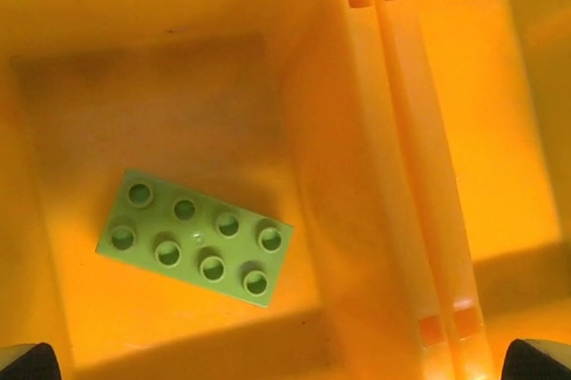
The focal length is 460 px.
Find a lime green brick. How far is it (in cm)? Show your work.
Position in the image: (169, 230)
Edge pixels: (111, 210), (280, 266)
Size in the image = √((280 − 111)² + (266 − 210)²) = 178 px
Real size ≈ 6.2 cm
Depth = focal length × real size / size in the image = 460 × 6.2 / 178 = 16.0 cm
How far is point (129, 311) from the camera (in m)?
0.174
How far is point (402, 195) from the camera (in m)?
0.117
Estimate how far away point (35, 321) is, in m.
0.143
